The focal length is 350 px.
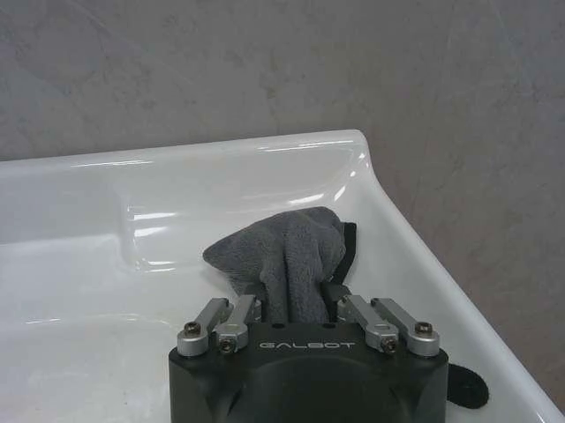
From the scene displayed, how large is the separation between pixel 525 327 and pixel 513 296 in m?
0.100

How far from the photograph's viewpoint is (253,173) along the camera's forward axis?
0.301 meters

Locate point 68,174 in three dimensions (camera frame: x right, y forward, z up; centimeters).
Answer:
(-17.4, 28.3, 3.3)

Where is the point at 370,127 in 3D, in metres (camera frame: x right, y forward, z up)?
(0.088, 0.332, 0.084)

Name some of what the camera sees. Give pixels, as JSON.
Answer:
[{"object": "towel", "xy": [287, 256]}]

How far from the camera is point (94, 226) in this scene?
302 millimetres

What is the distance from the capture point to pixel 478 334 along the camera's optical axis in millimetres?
170

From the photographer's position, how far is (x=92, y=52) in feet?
0.851

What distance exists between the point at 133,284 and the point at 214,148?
130 mm

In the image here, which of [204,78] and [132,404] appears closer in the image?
[132,404]

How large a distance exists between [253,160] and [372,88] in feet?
0.414

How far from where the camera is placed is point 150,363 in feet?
0.712

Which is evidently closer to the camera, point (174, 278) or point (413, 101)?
point (174, 278)

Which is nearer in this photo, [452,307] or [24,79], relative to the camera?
[452,307]

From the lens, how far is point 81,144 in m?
0.295

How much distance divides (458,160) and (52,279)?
1.321 ft

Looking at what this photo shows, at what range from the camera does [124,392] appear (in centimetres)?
21.1

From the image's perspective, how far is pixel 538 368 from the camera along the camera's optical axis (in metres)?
0.652
